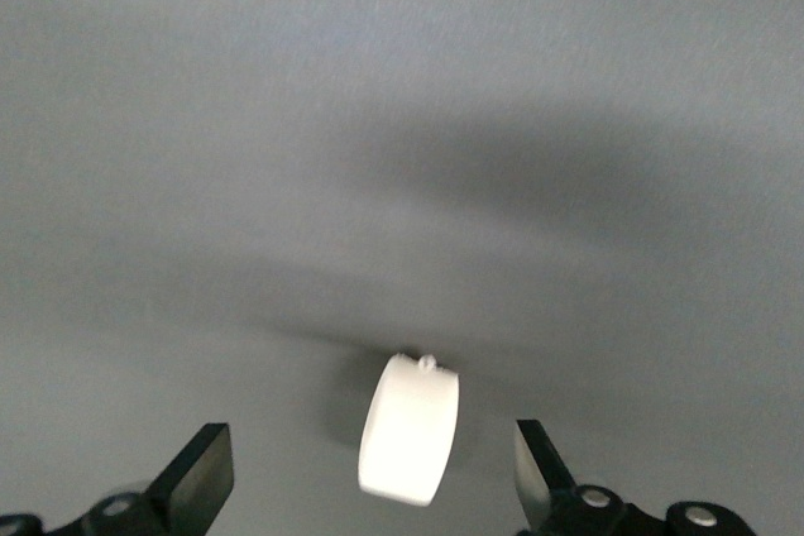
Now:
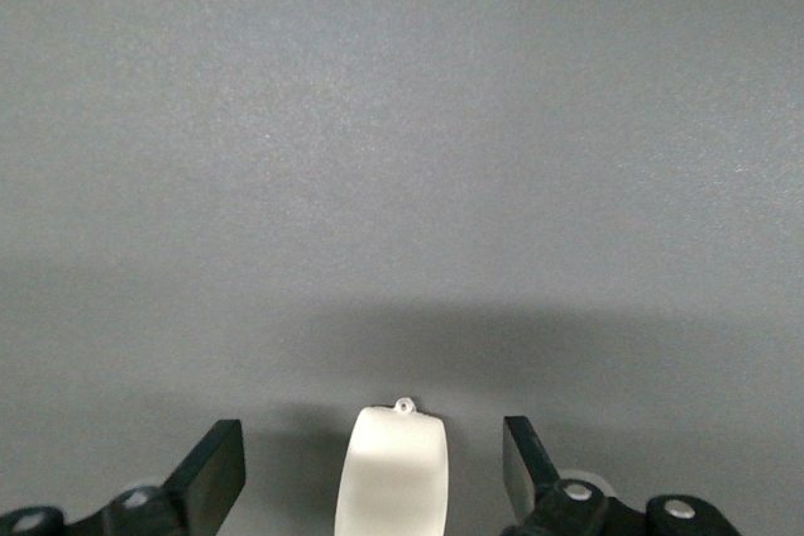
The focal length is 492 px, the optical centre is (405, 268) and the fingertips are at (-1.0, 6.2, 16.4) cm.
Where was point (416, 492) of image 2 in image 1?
[427, 462]
